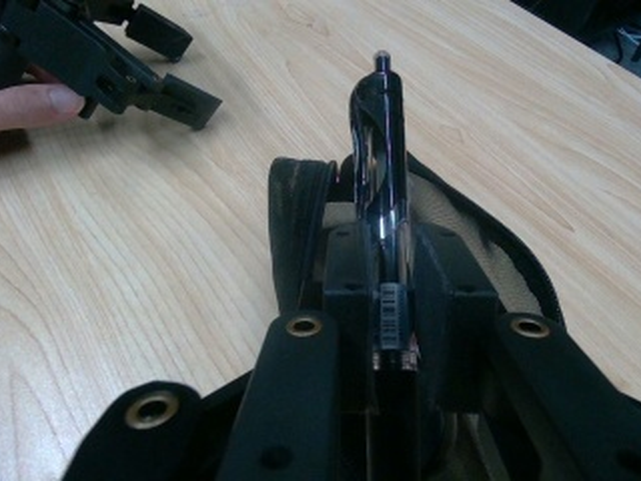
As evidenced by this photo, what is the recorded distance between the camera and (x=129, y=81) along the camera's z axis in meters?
0.23

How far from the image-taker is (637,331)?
215mm

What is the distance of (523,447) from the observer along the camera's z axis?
62 mm

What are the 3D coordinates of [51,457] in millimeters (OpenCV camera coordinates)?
(-107, 86, 179)

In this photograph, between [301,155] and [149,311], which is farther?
[301,155]

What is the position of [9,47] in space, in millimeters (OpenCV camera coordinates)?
(-167, -104, 243)

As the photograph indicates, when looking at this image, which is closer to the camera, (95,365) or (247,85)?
(95,365)

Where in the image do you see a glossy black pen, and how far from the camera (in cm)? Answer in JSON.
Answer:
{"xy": [379, 151], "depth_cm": 11.9}

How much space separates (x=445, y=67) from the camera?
1.135 feet

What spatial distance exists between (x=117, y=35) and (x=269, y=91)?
0.13 meters

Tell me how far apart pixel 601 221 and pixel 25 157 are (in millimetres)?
356

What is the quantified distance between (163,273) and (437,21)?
0.33 metres

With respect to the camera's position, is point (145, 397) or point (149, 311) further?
point (149, 311)

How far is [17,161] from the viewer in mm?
272

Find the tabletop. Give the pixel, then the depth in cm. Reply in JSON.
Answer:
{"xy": [573, 181], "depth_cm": 27.7}

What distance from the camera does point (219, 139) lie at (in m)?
0.29

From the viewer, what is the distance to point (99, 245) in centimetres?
23.8

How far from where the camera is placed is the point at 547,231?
0.25 meters

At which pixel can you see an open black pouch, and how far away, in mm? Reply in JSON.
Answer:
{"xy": [295, 215], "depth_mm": 169}

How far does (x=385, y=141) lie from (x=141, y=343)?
0.15m
